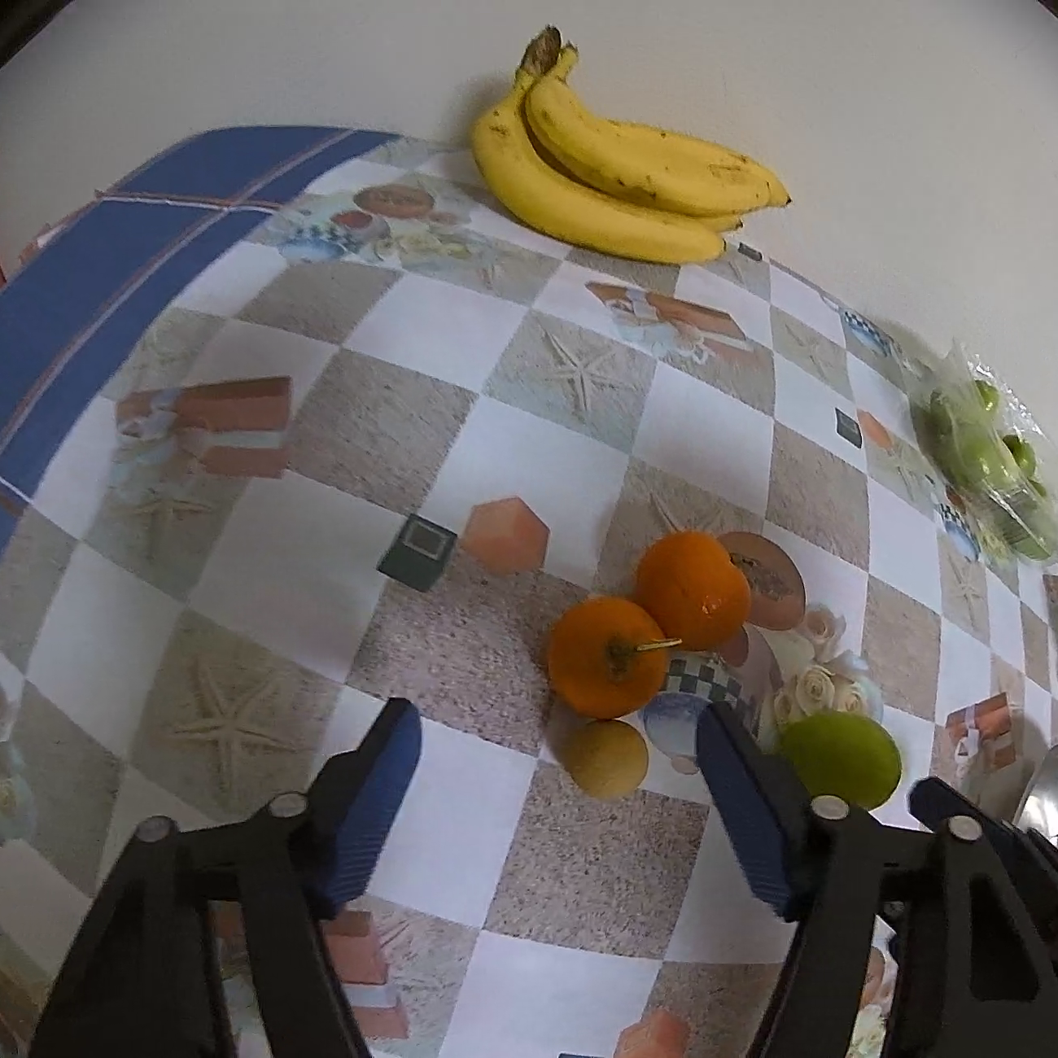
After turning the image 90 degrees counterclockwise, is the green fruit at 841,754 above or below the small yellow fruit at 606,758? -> above
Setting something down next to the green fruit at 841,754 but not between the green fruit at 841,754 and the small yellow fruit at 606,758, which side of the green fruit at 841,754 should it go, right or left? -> right
